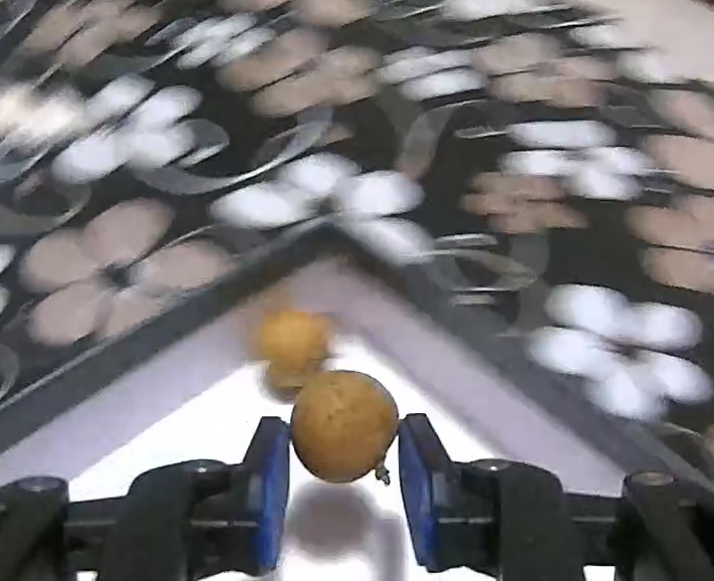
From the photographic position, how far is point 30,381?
0.736 feet

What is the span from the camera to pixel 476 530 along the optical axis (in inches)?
3.68

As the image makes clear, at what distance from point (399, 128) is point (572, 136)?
0.082 meters

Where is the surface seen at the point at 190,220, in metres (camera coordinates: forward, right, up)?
(0.278, -0.063, 0.026)

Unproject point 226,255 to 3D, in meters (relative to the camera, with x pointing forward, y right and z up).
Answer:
(0.267, -0.047, 0.012)

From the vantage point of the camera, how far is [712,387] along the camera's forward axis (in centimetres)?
23.9

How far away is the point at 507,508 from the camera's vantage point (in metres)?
0.087

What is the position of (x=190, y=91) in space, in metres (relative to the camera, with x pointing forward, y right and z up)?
(0.337, -0.078, 0.093)

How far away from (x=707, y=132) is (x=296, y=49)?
215 millimetres

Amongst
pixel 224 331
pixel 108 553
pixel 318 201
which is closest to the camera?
pixel 108 553

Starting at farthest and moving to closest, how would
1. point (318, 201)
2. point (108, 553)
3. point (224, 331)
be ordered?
point (318, 201) > point (224, 331) > point (108, 553)

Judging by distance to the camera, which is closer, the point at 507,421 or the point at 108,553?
the point at 108,553

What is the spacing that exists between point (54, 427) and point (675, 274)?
0.758ft

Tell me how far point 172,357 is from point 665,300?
0.588ft

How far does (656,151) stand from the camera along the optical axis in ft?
1.081

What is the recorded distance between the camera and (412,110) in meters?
0.338

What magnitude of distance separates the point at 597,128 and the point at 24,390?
273 mm

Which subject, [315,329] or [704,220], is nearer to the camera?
[315,329]

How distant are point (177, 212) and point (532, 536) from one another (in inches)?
8.98

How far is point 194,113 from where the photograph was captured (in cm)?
32.6

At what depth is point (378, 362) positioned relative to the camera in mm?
235

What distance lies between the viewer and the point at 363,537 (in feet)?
0.640
